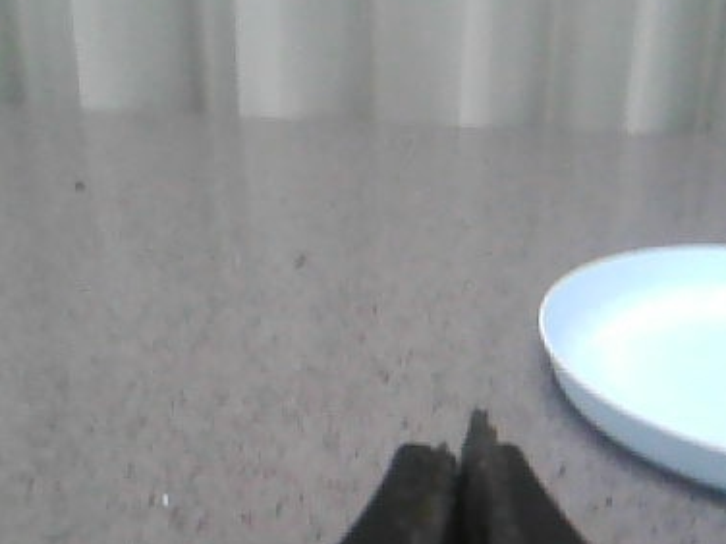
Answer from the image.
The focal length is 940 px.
<question>Depth-wise, the spot at pixel <0, 282> or the spot at pixel <672, 112>: which comes first?</question>
<answer>spot at pixel <0, 282></answer>
<question>Which is closer to where the photo was taken from, the spot at pixel <528, 519> or the spot at pixel <232, 24>?</question>
<answer>spot at pixel <528, 519></answer>
<question>How far is it from the spot at pixel <705, 344> over to the spot at pixel <99, 16>? Use cm. Just the number.</question>
<answer>56.7</answer>
<question>how far away is the spot at pixel <705, 344> from the camera in this shot
Use cm. Just the number.</question>
<answer>37.4</answer>
